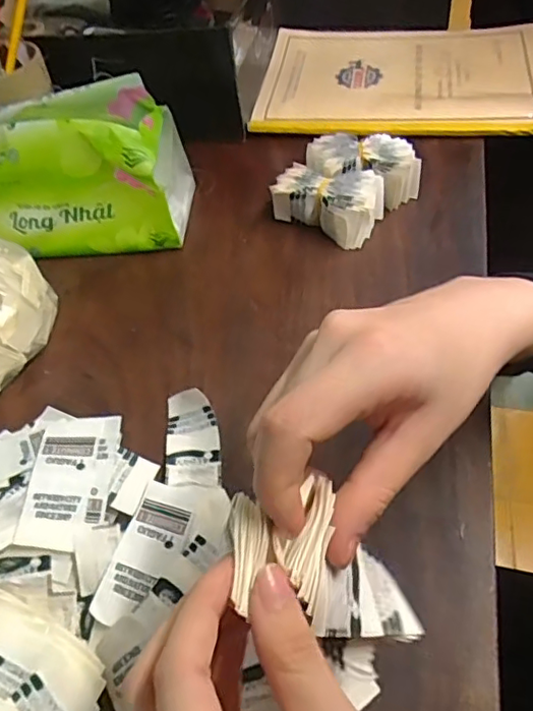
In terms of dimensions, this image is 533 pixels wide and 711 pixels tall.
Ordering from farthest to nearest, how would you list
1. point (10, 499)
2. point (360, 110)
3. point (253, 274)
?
point (360, 110) > point (253, 274) > point (10, 499)

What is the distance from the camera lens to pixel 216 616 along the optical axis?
0.625ft

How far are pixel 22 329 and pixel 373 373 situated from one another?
0.296 meters

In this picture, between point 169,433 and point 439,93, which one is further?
point 439,93

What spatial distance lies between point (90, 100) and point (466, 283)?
334 millimetres

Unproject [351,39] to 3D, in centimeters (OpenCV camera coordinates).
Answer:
(10.2, -38.0, 68.4)

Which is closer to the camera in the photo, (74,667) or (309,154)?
(74,667)

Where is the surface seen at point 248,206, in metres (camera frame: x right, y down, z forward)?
(-0.016, -0.132, 0.514)

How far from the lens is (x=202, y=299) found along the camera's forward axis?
1.510 ft

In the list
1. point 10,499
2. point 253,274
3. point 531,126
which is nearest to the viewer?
point 10,499

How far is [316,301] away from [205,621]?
29.2 cm

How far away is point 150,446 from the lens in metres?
0.379

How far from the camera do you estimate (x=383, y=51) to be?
26.30 inches

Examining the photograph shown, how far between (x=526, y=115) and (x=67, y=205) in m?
0.430

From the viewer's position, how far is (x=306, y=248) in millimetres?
482

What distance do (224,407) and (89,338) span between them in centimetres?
12.5

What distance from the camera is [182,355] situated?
0.426 meters

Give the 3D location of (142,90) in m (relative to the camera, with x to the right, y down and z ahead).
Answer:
(-0.098, -0.211, 0.453)

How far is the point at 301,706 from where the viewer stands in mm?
177

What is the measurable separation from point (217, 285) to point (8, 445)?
0.190 metres

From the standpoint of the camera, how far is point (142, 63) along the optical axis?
0.551m

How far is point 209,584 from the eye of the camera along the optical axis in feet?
0.646

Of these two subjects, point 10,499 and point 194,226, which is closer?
point 10,499
